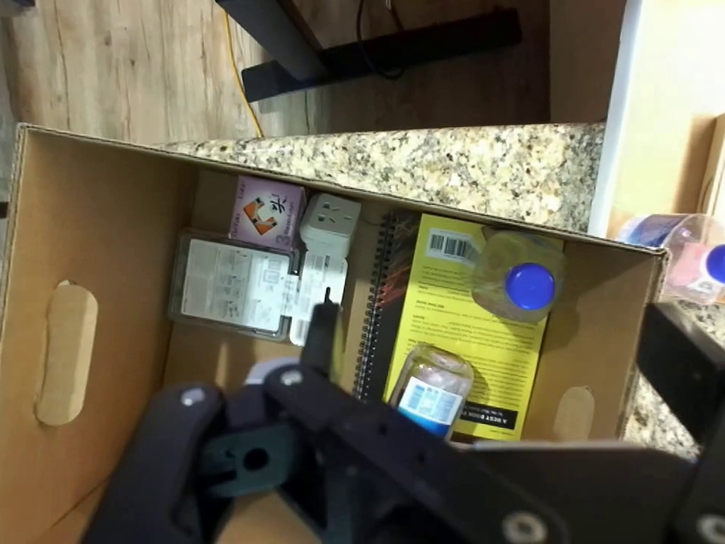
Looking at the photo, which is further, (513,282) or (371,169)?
(371,169)

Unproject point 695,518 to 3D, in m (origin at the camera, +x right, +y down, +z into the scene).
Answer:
(0.043, 0.032, 0.069)

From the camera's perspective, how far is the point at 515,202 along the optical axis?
1.849 feet

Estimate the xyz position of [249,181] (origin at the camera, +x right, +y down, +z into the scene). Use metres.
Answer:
(-0.104, -0.084, 0.520)

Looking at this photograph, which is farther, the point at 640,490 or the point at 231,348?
the point at 231,348

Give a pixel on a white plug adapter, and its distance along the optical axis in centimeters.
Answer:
(331,227), 52.6 centimeters

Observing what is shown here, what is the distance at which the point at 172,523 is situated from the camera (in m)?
0.08

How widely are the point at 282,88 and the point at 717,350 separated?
1.36 m

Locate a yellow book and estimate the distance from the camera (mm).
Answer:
[433, 302], 537 mm

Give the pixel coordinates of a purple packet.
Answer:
[269, 211]

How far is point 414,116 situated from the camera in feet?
4.65

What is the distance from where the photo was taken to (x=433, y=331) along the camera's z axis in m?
0.54

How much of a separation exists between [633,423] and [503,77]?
3.405 ft

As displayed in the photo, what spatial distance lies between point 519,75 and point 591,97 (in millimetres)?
438

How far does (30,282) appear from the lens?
1.205 ft

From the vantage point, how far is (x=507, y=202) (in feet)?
1.85

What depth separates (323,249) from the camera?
1.774 feet

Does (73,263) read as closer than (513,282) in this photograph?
No

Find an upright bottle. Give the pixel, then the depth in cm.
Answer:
(519, 275), 34.7 cm

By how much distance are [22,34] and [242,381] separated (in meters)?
1.36

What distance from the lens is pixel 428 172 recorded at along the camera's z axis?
1.866ft
